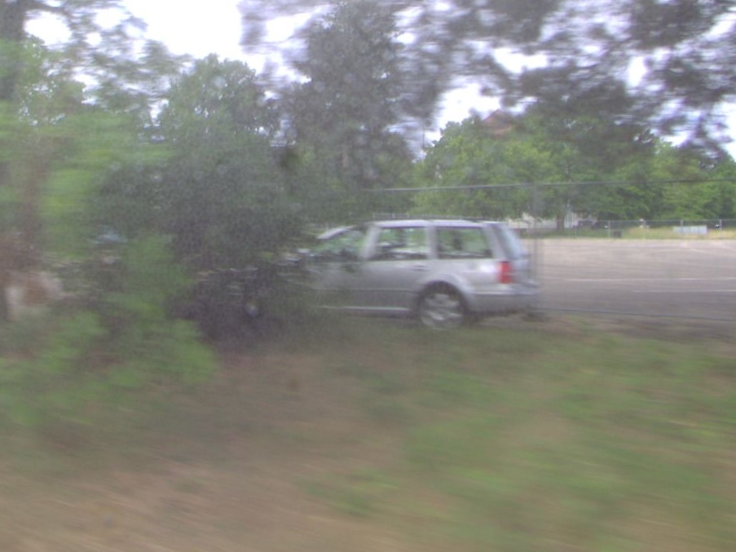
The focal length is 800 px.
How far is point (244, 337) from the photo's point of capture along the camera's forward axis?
815 cm

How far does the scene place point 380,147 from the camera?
851 cm

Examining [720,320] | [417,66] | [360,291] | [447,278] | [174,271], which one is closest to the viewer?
[174,271]

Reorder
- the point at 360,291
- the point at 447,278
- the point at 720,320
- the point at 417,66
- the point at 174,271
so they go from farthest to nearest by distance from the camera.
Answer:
the point at 720,320
the point at 447,278
the point at 360,291
the point at 417,66
the point at 174,271

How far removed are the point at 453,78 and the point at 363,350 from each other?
2.87 meters

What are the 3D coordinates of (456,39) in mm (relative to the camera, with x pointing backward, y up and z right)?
(-7813, 2175, 823)

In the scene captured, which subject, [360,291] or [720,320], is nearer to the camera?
[360,291]

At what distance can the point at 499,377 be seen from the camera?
291 inches

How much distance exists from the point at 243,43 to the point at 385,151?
2746 mm

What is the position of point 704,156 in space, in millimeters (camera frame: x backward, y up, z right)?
(-11815, 1588, 4499)

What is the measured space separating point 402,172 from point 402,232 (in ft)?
14.7

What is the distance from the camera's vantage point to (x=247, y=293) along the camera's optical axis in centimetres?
787

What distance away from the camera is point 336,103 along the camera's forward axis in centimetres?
743

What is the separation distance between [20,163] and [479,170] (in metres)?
78.7

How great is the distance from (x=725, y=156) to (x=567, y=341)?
4.28 m

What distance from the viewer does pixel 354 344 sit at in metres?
8.30

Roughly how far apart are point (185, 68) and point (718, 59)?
7074 mm

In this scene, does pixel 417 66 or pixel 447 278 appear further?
pixel 447 278

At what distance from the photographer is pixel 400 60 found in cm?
713

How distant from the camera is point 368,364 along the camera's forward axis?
783 cm

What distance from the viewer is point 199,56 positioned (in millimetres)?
10147

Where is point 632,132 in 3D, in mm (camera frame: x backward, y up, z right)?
(-11462, 1871, 3480)

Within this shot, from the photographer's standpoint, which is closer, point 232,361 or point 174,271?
point 174,271
